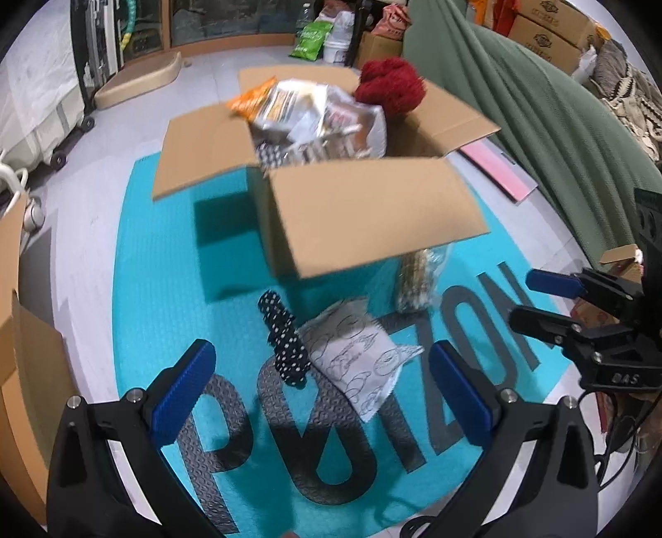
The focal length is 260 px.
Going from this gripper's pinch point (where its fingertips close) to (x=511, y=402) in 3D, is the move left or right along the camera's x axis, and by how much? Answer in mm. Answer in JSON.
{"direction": "right", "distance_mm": 61}

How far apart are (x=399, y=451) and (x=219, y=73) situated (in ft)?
3.75

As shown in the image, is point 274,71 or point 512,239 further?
point 512,239

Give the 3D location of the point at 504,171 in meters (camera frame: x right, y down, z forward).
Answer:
(0.478, -0.246, 0.510)

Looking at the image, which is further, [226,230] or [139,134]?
[139,134]

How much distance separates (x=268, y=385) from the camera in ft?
0.70

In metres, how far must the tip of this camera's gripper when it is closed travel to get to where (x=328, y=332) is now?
0.09

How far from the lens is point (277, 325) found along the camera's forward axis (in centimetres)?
21.9

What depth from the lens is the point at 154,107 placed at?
0.52 m

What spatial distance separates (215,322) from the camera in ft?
0.77

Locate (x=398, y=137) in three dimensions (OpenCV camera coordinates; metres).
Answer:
(0.085, -0.143, 0.251)

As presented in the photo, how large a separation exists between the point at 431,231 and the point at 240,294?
0.20 meters

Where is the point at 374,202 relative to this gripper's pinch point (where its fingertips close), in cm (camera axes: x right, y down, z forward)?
(3.2, -7.3, 2.0)

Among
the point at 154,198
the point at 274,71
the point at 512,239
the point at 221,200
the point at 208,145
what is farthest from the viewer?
the point at 512,239

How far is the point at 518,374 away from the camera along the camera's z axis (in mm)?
237

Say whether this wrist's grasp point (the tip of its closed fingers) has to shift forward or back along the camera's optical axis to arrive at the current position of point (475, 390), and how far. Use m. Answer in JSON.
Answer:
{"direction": "back", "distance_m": 0.065}

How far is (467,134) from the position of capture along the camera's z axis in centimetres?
19.4

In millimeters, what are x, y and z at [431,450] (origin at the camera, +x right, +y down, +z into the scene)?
(110, 188, 187)

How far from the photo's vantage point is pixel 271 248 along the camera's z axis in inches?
8.85

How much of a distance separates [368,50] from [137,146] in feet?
3.15

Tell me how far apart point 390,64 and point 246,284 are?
287 millimetres

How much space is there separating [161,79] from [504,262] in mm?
1149

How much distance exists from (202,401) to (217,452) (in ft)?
0.17

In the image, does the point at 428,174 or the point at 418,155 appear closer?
the point at 428,174

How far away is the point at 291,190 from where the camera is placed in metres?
0.14

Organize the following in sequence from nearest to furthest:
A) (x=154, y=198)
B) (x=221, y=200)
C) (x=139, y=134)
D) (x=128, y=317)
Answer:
(x=154, y=198), (x=128, y=317), (x=221, y=200), (x=139, y=134)

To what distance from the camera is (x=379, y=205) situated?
15.0 cm
